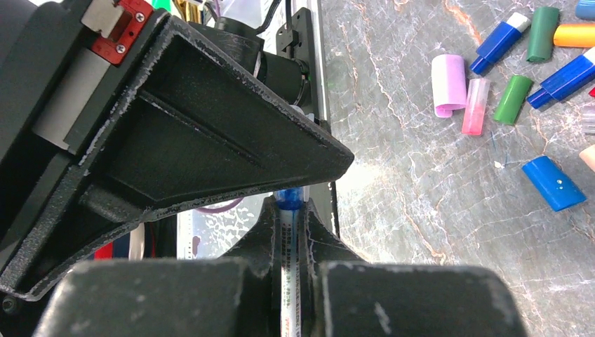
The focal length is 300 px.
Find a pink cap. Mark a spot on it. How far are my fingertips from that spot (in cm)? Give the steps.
Where the fingertips would meet: at (292, 203), depth ≈ 15.0 cm
Pink cap: at (449, 88), depth ≈ 22.1 cm
Ahead = object depth - fingertip depth = 22.1 - 15.0 = 7.1 cm
Right of the fingertips ≈ 11.4 cm
Down from the fingertips ≈ -7.6 cm
Straight-line distance = √(ahead² + right² + down²) = √(7.1² + 11.4² + (-7.6)²) = 15.4 cm
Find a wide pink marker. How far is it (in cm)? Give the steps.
Pixel: (478, 91)
Edges: (470, 135), (480, 79)
Size in the image = √((480 - 470)² + (135 - 79)²) = 57 px
True size ≈ 3.9 cm
Depth = focal length · true size / size in the image = 300 · 3.9 / 57 = 20.5 cm
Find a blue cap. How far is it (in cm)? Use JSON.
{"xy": [556, 187], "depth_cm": 17.2}
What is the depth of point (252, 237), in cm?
9.4
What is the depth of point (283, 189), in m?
0.120
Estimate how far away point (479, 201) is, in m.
0.216
